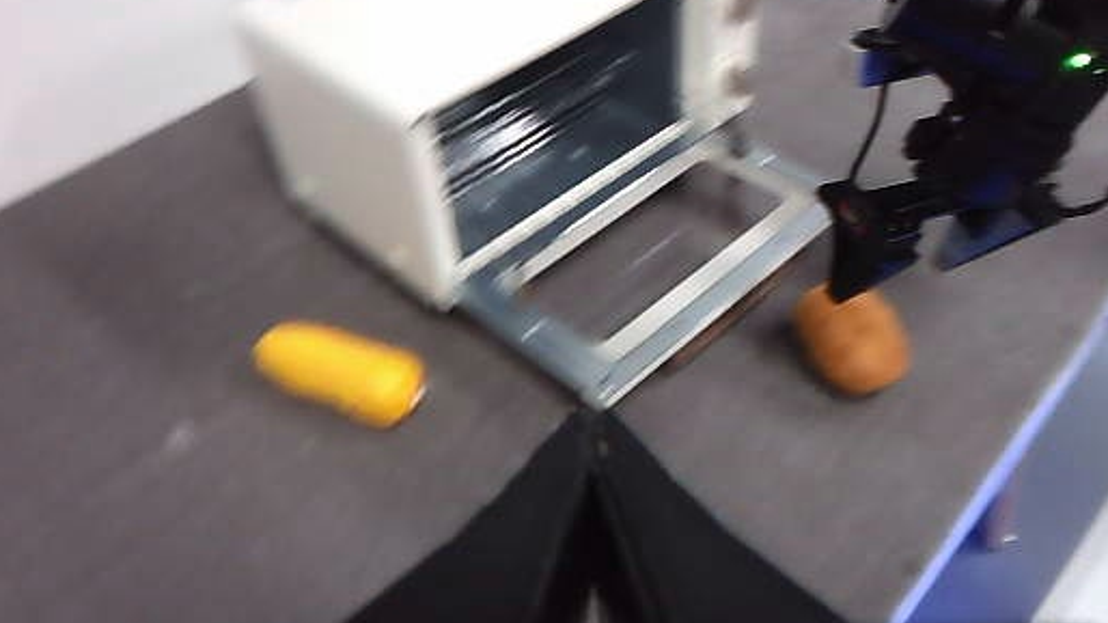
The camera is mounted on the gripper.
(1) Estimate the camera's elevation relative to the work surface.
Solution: 543mm
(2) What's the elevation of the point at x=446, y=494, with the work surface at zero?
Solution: 0mm
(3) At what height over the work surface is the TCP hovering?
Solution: 436mm
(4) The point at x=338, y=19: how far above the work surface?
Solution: 204mm
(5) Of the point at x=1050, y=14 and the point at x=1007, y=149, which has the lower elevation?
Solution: The point at x=1007, y=149
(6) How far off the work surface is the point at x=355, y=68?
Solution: 203mm
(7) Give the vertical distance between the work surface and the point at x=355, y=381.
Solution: 36mm
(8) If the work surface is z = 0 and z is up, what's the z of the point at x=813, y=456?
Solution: 0mm
